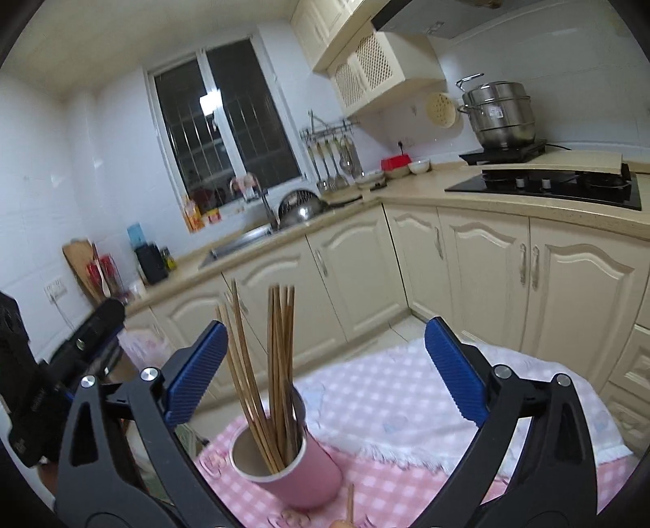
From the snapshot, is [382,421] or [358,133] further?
[358,133]

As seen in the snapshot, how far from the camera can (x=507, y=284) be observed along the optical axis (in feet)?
2.20

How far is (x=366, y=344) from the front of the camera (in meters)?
1.39

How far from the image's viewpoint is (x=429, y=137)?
1415 millimetres

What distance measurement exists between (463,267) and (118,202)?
199.5 centimetres

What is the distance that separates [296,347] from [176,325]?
24.95 inches

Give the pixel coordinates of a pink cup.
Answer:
(292,466)

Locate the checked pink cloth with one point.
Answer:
[399, 486]

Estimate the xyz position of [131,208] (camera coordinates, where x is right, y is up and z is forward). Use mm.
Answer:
(-1306, 280, 1277)

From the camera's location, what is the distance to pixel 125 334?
893 mm

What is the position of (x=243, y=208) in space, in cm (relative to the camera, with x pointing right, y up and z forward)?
(-56.3, 27.9, 159.9)

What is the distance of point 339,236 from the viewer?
121.9cm

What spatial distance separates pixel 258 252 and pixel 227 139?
96.5 cm

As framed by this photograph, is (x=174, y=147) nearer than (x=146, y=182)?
No

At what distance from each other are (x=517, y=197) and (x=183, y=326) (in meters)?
1.44

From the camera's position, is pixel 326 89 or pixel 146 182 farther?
pixel 326 89

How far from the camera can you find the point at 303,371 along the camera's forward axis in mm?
1302

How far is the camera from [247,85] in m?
1.48

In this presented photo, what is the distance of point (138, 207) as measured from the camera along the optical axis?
4.280 feet
